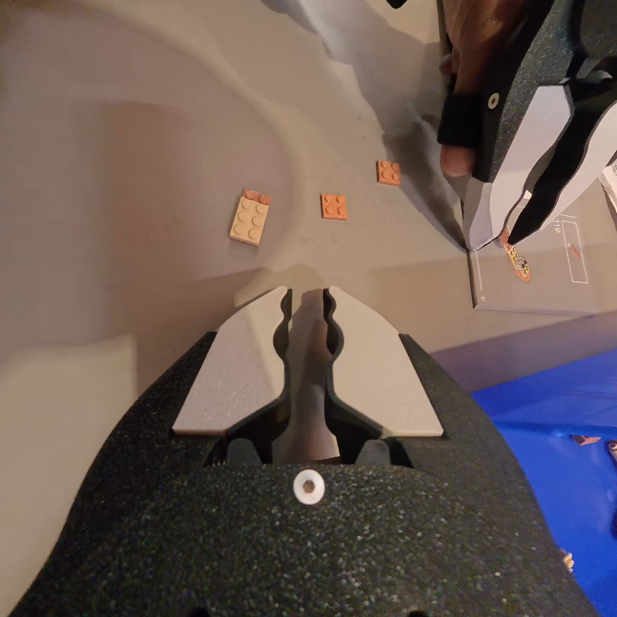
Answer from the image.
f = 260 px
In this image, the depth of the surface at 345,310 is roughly 4.2 inches.
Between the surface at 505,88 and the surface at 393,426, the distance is 5.9 inches.
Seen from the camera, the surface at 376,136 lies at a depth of 7.4 inches.
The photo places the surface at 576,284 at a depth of 8.5 inches.
